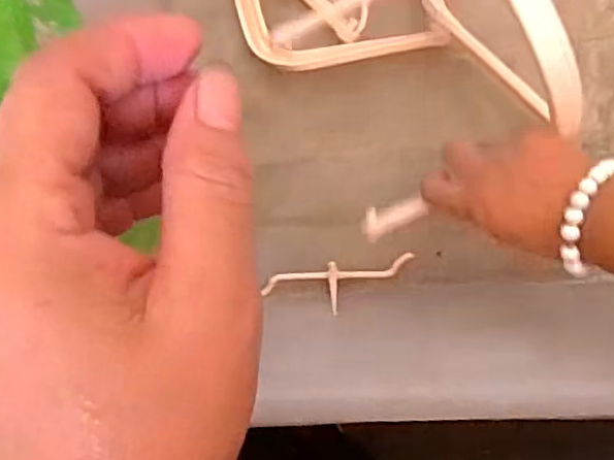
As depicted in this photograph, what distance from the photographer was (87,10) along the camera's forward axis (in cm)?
46.4

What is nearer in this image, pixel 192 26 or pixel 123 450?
pixel 123 450

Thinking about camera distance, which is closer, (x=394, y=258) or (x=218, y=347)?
(x=218, y=347)

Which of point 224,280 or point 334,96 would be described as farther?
point 334,96

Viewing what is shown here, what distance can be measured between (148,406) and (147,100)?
8.2 centimetres

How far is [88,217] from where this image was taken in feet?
0.461

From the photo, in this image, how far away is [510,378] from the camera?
443mm

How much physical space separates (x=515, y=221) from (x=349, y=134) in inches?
9.62

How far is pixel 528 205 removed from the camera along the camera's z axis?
0.436 meters

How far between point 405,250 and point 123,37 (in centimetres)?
50.3

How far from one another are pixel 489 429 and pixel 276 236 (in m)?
0.281

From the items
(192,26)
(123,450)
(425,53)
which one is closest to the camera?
(123,450)

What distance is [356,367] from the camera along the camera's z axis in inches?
17.76

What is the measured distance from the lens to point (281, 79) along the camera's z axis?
61.3 cm

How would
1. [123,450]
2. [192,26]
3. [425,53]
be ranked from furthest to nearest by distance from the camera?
[425,53]
[192,26]
[123,450]

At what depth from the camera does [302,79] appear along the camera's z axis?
2.017 feet

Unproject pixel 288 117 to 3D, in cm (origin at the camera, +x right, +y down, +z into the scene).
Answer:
(-1.8, -10.8, 63.2)

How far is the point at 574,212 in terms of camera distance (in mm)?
411

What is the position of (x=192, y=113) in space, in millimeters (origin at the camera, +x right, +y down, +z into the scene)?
(-28, -28, 158)

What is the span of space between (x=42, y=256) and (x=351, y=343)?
0.373 metres

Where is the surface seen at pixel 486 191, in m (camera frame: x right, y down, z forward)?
(0.117, -0.025, 0.442)

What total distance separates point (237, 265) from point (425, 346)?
14.28 inches

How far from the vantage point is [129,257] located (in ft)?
0.482
